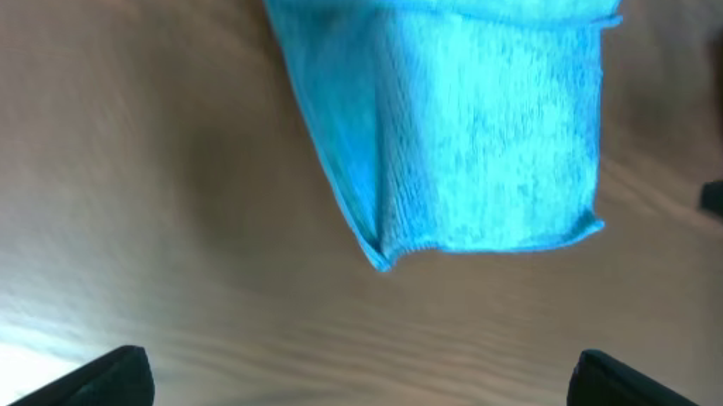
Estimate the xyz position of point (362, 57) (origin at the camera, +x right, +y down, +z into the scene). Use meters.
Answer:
(0.001, -0.084, 0.266)

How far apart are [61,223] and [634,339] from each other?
446mm

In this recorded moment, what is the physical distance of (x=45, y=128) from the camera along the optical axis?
0.719 ft

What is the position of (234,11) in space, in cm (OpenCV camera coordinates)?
(-7.2, -10.8, 26.0)

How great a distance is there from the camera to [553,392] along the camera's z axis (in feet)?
1.182

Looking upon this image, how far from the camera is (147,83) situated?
0.785ft

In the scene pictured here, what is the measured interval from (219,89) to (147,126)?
0.043m

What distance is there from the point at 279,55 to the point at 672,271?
0.407m

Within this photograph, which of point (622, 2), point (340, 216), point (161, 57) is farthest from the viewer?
point (622, 2)

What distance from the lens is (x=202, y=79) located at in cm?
25.2

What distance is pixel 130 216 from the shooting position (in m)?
0.234

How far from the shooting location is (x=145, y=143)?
23.9 cm

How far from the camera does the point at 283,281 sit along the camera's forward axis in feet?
0.882

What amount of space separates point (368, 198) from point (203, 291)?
0.107 metres

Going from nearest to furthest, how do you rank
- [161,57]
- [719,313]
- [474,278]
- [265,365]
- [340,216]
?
[161,57], [265,365], [340,216], [474,278], [719,313]

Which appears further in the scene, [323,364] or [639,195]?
[639,195]

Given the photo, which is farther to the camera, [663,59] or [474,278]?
[663,59]

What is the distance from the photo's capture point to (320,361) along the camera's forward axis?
277mm

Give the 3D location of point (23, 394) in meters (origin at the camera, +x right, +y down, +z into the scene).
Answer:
(-0.162, 0.091, 0.213)

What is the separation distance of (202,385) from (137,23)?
197 millimetres

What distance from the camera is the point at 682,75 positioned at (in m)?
0.440

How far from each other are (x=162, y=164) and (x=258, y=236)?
2.54 inches

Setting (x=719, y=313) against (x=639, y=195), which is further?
(x=719, y=313)
